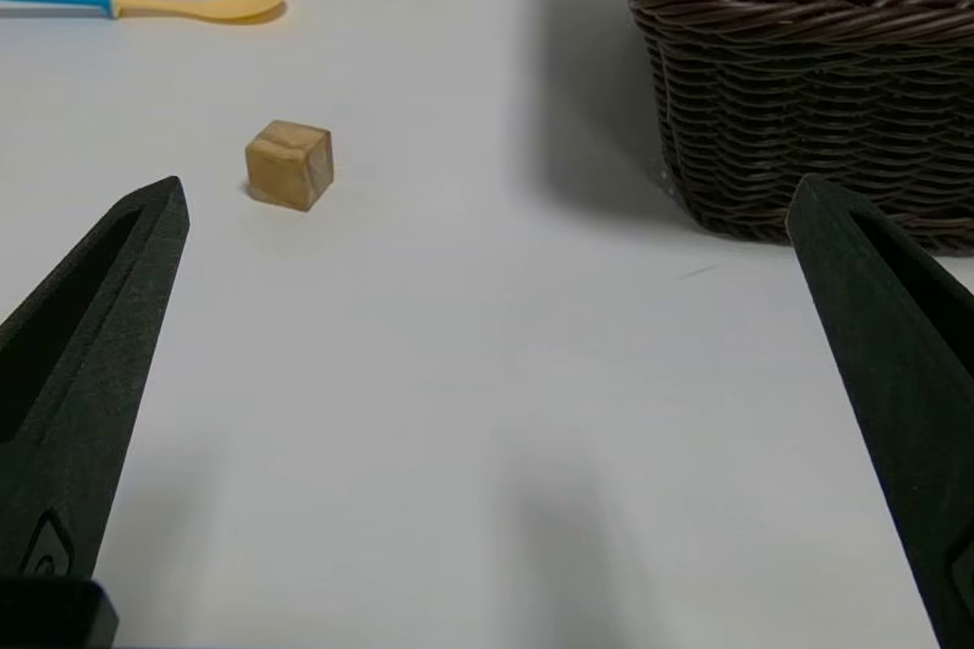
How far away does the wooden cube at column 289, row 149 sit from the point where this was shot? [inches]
Estimated at 12.2 in.
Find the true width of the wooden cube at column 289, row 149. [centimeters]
Best guess: 3.6 cm.
